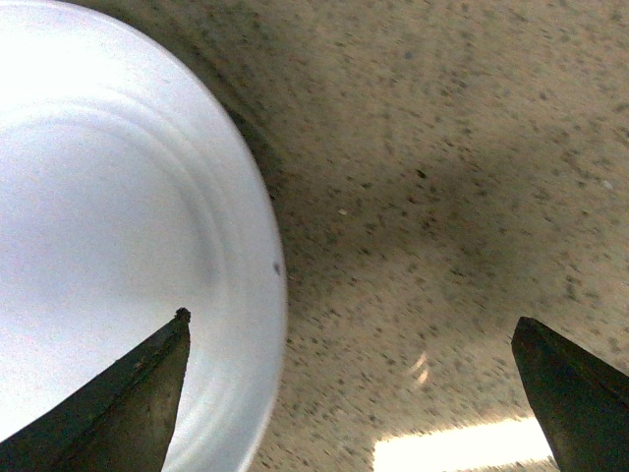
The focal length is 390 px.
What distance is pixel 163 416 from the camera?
85mm

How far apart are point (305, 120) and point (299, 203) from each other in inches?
1.22

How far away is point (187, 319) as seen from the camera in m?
0.110

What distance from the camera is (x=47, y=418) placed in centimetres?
6.3

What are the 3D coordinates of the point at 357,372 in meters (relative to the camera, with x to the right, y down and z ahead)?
(0.016, 0.049, 0.145)

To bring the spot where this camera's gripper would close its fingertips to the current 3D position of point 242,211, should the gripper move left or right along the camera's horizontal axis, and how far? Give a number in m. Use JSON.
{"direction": "left", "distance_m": 0.031}

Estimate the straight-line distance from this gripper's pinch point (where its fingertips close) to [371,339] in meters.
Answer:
0.048

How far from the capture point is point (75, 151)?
0.150 metres

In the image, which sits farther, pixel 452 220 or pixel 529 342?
pixel 452 220

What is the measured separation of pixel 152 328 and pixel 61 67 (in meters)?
0.101

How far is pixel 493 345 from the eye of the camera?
0.451 feet

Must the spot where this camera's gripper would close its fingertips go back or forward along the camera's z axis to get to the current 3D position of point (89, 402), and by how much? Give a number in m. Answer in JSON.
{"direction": "back", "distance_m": 0.034}

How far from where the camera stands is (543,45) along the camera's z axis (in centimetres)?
13.5

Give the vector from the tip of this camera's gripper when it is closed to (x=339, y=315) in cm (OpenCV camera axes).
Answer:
(0.1, 0.5, 4.6)

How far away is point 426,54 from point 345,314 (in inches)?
3.90

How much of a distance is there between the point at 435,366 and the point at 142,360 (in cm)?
10.2

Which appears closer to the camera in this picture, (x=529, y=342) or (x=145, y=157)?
(x=529, y=342)

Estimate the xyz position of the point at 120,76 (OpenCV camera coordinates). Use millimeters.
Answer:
(-68, -58, 136)

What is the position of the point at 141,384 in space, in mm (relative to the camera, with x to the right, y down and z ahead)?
(-33, 28, 75)

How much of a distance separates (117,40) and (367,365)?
0.142 metres

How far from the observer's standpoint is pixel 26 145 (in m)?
0.154

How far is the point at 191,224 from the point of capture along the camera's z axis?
14.0 cm

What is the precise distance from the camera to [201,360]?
5.62 inches

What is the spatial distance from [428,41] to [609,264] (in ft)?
0.328
